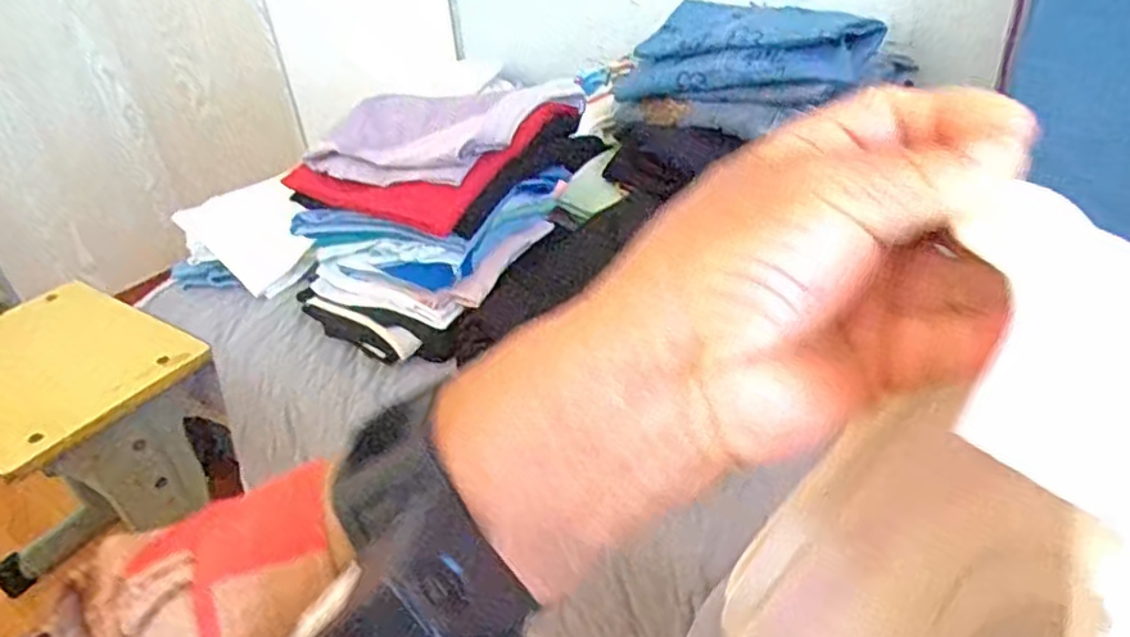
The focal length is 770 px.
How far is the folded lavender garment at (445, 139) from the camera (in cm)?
78.9
